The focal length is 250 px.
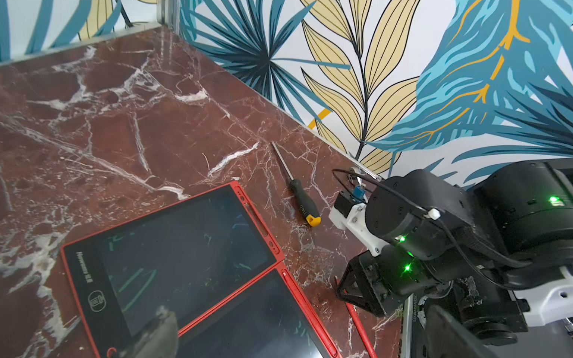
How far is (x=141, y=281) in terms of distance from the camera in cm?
29.9

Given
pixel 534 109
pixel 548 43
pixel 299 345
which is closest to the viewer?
pixel 299 345

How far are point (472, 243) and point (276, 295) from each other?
0.242 metres

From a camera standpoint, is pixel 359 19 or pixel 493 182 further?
pixel 359 19

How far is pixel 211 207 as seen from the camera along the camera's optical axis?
1.250 feet

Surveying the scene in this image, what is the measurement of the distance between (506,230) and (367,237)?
0.476 feet

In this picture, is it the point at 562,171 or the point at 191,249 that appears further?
the point at 191,249

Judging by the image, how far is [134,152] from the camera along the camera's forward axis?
38.8cm

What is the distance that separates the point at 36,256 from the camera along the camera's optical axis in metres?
0.282

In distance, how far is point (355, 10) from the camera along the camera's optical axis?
47.0cm

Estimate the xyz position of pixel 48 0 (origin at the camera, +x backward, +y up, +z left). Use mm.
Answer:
(-428, 273, 386)

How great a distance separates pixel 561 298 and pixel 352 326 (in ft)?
0.788

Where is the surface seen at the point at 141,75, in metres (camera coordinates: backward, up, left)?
(-0.485, 0.183, 0.271)

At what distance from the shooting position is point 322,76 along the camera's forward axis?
57.1cm

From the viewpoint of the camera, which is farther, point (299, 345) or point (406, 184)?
point (299, 345)

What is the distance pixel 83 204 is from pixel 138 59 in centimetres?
30.8

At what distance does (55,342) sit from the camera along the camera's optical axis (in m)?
0.251

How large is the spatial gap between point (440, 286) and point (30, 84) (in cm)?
60.5

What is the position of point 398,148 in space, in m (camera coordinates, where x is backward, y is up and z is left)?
(-0.594, 0.069, -0.274)

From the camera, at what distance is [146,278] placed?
302 mm

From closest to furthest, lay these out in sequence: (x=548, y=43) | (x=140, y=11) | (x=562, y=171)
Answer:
1. (x=562, y=171)
2. (x=548, y=43)
3. (x=140, y=11)

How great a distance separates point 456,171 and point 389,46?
0.315 meters

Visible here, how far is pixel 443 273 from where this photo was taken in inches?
9.55
